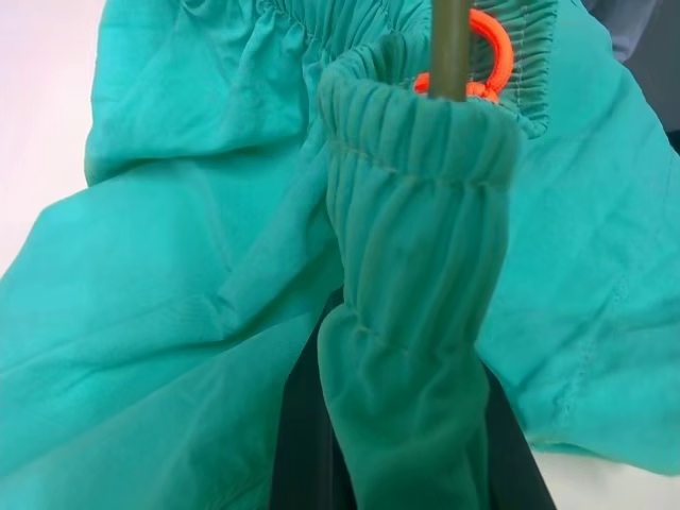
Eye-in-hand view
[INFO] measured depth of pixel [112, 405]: 9.3 cm
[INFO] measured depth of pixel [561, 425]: 8.5 cm
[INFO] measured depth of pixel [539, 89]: 11.0 cm
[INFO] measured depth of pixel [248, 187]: 11.9 cm
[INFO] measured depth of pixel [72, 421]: 9.1 cm
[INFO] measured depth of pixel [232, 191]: 11.9 cm
